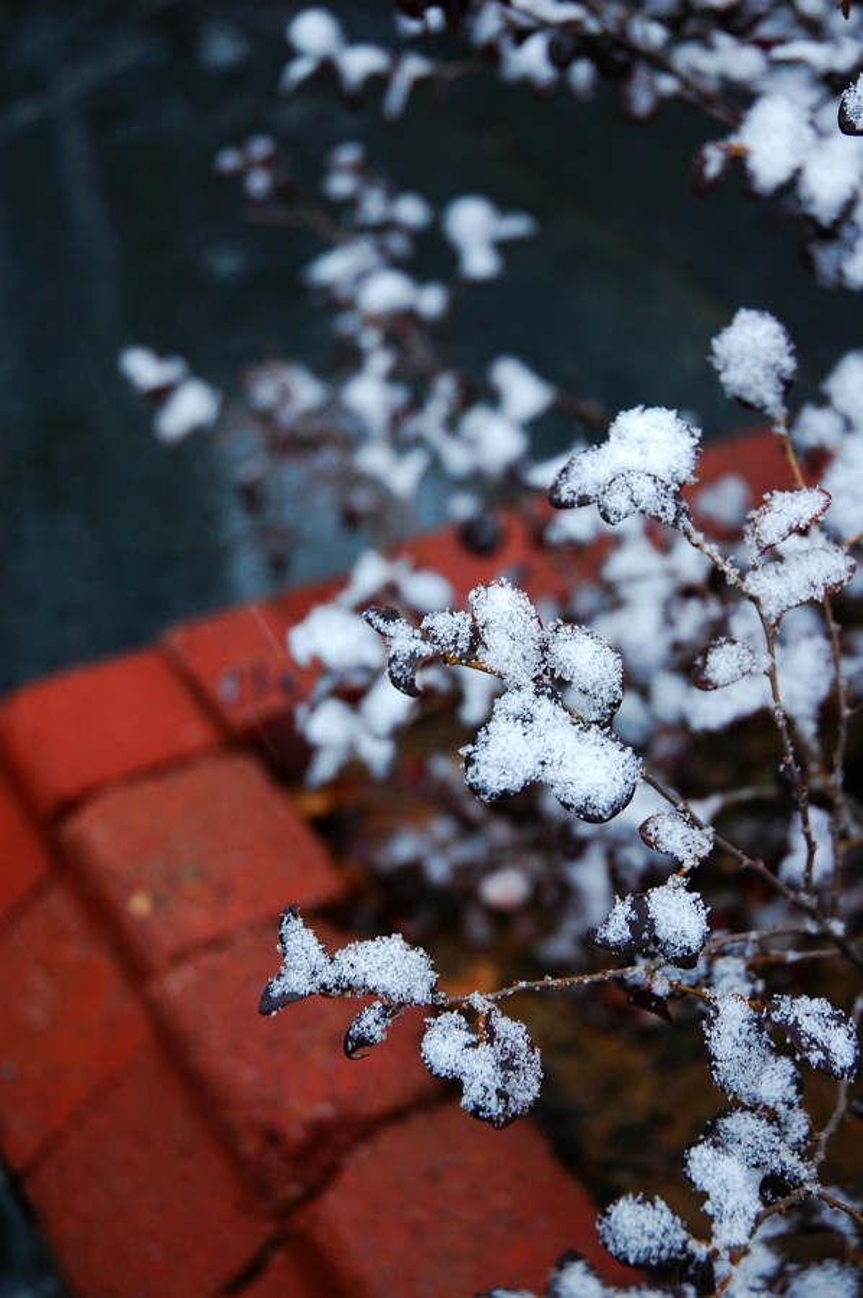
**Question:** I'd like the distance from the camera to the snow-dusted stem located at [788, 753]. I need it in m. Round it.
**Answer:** The z-distance from the camera to the snow-dusted stem located at [788, 753] is 0.40 m.

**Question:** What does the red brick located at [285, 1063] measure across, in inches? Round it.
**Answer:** Side to side, the width of the red brick located at [285, 1063] is about 3 in.

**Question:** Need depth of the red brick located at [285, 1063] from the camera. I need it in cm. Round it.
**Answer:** The red brick located at [285, 1063] is at a depth of 55 cm.

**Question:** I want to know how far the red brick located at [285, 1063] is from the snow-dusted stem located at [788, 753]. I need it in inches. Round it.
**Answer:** A straight line from the red brick located at [285, 1063] to the snow-dusted stem located at [788, 753] would be 9 in long.

